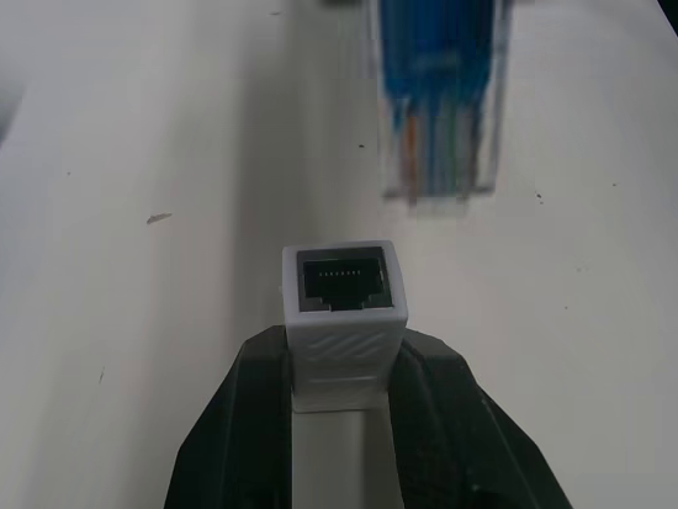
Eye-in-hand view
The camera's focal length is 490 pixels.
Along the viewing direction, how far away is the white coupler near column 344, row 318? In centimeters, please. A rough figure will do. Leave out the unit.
8

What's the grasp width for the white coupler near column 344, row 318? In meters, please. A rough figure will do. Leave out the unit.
0.02

